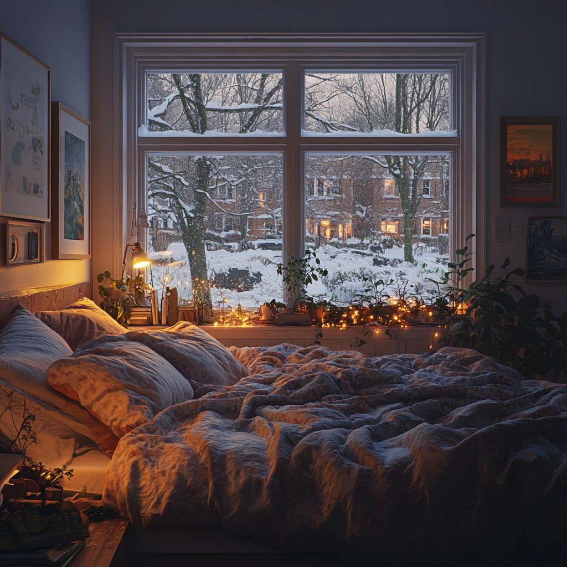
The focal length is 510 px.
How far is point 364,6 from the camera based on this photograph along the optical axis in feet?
12.0

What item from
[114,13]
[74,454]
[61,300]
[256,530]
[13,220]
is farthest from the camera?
[114,13]

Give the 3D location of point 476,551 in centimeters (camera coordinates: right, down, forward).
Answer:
(50, 70, 132)

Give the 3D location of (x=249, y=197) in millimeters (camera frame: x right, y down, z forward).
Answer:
(-264, -668, 3938)

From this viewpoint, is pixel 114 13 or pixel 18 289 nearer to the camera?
pixel 18 289

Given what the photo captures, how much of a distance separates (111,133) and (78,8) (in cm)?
81

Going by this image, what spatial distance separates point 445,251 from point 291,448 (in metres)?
2.83

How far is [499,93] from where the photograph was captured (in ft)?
12.2

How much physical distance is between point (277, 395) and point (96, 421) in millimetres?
676

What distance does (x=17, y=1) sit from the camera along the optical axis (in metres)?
2.42

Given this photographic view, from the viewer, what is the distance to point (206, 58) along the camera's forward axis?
3.83 meters

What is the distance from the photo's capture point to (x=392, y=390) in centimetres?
208

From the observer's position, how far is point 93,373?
1.69 metres

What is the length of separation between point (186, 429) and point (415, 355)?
1510mm

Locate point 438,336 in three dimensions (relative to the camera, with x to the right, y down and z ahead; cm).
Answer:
(110, 38, 360)

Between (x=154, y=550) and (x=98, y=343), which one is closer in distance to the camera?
(x=154, y=550)

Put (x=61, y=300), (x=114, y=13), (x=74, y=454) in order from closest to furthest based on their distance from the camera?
(x=74, y=454)
(x=61, y=300)
(x=114, y=13)

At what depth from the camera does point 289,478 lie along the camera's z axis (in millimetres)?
1428

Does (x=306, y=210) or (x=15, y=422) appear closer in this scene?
(x=15, y=422)

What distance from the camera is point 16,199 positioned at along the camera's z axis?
236cm

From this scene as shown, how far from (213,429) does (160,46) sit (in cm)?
309

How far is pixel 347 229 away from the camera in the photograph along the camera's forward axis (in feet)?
13.0

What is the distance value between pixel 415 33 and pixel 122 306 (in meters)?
2.83
